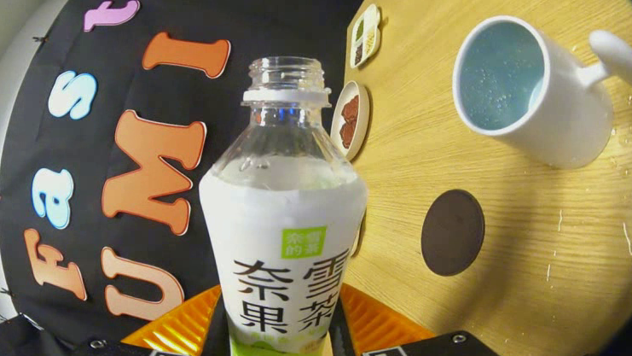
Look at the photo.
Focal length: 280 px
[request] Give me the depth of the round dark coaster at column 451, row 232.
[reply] 29.1 cm
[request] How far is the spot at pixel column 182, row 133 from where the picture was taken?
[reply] 71.5 cm
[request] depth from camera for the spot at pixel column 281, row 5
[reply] 79.6 cm
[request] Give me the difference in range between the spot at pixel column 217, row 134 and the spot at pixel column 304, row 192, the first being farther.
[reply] 65.7 cm
